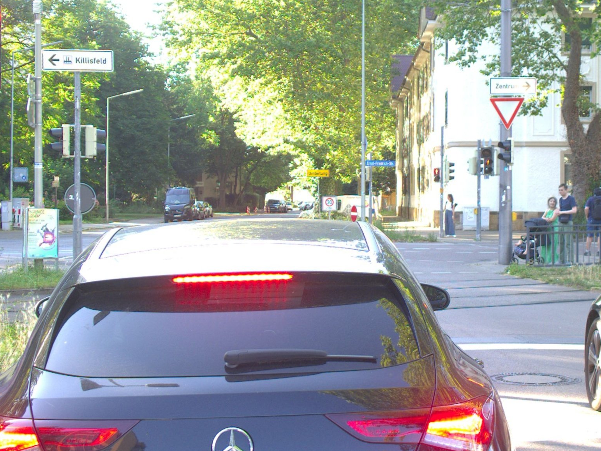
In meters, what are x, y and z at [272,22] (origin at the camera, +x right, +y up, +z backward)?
(-1.33, 9.62, -63.62)

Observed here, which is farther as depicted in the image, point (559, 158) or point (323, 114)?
point (323, 114)

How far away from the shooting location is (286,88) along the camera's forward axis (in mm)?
78145

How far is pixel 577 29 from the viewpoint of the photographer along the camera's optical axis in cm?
4849

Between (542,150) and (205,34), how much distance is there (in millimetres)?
18282

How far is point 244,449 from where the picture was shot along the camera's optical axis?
142 inches

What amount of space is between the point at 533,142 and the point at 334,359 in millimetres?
55561

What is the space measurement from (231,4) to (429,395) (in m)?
59.4

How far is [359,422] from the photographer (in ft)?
12.1

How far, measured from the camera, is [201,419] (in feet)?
12.3

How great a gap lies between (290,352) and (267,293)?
0.31 metres

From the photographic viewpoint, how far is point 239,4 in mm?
61685

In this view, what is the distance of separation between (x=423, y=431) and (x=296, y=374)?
1.27ft

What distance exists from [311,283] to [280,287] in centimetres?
11

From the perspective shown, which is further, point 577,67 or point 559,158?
point 559,158

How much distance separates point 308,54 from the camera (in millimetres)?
61051

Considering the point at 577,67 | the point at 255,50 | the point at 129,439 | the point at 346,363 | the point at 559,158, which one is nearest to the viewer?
the point at 129,439

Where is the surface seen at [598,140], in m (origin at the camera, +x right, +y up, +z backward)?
(10.38, 2.95, -46.59)

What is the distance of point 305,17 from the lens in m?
61.4

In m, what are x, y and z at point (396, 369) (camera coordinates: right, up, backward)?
(0.28, -0.42, -3.93)

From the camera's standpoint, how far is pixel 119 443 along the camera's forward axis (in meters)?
3.64

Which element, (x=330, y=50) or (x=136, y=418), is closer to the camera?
(x=136, y=418)

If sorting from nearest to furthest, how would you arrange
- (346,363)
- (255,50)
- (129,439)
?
(129,439), (346,363), (255,50)
